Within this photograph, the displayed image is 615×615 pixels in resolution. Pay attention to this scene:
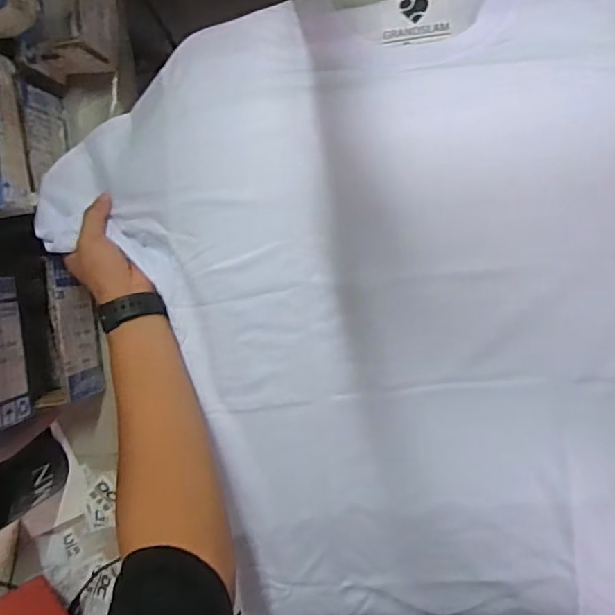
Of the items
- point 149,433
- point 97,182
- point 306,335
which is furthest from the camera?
point 97,182

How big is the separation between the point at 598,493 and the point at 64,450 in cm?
58.2

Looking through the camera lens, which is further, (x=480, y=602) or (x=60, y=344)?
(x=60, y=344)

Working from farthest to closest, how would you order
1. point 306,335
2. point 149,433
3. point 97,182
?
point 97,182 → point 306,335 → point 149,433

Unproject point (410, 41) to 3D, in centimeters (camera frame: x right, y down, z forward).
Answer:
(8.9, -23.1, 46.0)

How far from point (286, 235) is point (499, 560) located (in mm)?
332

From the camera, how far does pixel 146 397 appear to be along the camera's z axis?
445 mm

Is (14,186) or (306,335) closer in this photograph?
(306,335)

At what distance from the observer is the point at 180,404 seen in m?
0.450

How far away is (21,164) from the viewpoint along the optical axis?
562 mm

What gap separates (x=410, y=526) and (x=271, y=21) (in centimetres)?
46.0

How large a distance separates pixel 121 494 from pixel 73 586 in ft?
1.250

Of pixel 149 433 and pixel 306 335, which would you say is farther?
pixel 306 335

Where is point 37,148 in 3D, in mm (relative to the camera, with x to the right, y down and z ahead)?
(-288, -171, 591)

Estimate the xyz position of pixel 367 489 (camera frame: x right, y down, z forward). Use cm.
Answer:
(5.3, 16.0, 48.2)

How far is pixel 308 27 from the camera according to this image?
471mm

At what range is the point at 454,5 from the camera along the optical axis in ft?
1.487

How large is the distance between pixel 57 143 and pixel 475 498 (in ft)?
1.876

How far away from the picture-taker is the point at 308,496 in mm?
493

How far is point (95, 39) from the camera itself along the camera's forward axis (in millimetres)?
574

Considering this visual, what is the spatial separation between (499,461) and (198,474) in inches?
9.71

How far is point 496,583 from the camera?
0.468 metres

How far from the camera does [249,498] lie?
50.3cm
